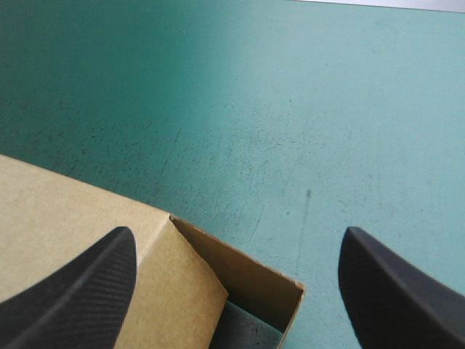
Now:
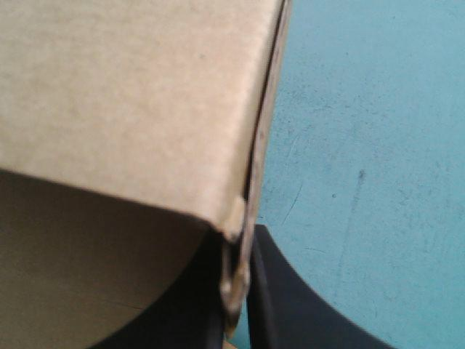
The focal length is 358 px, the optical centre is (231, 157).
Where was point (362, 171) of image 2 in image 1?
[309, 191]
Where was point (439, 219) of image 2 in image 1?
[374, 219]
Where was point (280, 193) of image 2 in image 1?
[247, 217]
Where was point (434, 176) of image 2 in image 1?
[367, 185]
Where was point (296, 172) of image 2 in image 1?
[257, 199]
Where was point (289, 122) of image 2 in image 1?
[249, 161]
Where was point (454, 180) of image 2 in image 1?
[384, 186]
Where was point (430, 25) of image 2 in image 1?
[357, 64]
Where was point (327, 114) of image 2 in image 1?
[278, 150]
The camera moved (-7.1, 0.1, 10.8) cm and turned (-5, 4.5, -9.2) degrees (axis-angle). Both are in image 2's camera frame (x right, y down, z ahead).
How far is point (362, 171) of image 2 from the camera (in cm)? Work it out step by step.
In image 1: (309, 191)
Lens distortion: small
Without the rotation = (309, 191) rotated by (5, -4.5, 9.2) degrees = (276, 169)
Disparity in x = 276 - 362 = -86 px
Pixels from centre = 276 - 231 = 45 px
Depth = (focal length * move right - pixels from centre * move ahead) / disparity = (358 * (-7.1) - 45 * 10.8) / (-86) = (-2541.8 - 486) / (-86) = -3027.8 / (-86) = 35.2 cm
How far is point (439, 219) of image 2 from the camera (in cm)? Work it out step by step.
In image 1: (374, 219)
Lens distortion: small
Without the rotation = (374, 219) rotated by (5, -4.5, 9.2) degrees = (332, 205)
Disparity in x = 332 - 439 = -107 px
Pixels from centre = 332 - 231 = 101 px
Depth = (focal length * move right - pixels from centre * move ahead) / disparity = (358 * (-7.1) - 101 * 10.8) / (-107) = (-2541.8 - 1090.8) / (-107) = -3632.6 / (-107) = 33.9 cm
